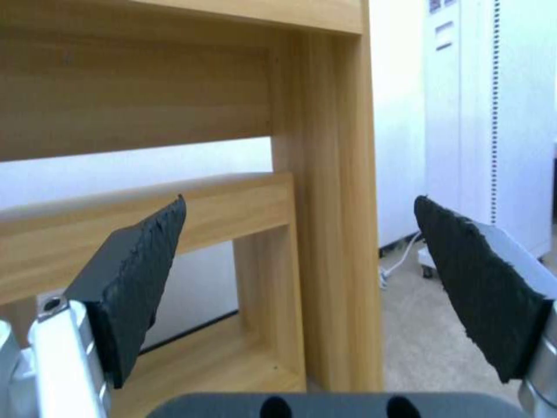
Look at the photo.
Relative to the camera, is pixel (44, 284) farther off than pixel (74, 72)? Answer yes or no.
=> no
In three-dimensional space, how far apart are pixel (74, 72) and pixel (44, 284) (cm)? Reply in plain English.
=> Estimated: 36 cm.
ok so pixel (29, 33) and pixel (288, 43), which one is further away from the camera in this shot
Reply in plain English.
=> pixel (288, 43)
